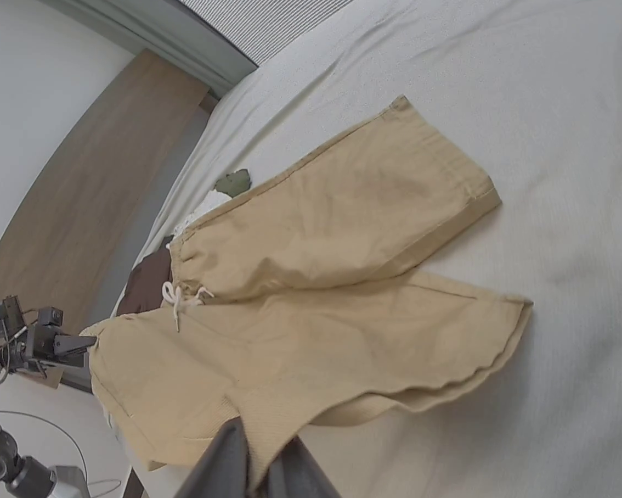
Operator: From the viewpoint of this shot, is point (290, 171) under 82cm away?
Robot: yes
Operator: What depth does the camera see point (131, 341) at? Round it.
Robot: 30cm
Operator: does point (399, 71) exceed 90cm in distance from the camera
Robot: no
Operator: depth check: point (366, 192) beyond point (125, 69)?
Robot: no
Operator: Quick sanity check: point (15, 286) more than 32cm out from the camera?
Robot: yes
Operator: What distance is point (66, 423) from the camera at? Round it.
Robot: 67cm
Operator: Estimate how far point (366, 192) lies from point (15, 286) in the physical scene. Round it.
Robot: 108cm
